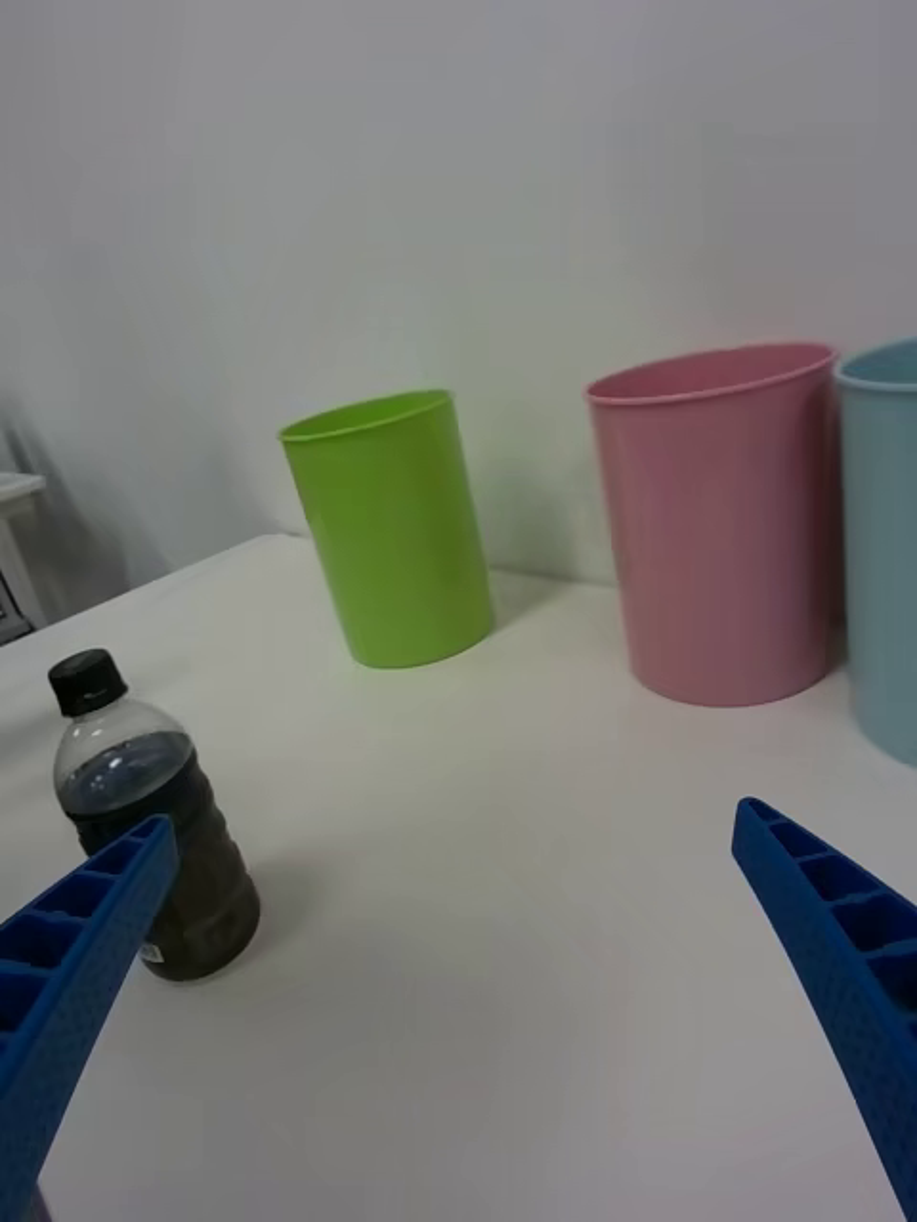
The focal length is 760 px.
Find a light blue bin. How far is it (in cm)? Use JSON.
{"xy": [879, 396], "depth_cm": 37.1}
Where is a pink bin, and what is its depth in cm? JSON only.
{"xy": [717, 499], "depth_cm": 46.8}
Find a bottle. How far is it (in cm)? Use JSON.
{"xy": [113, 760], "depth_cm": 35.9}
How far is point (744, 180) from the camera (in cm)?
51.7
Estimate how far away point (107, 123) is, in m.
1.052
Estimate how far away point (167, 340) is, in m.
1.211
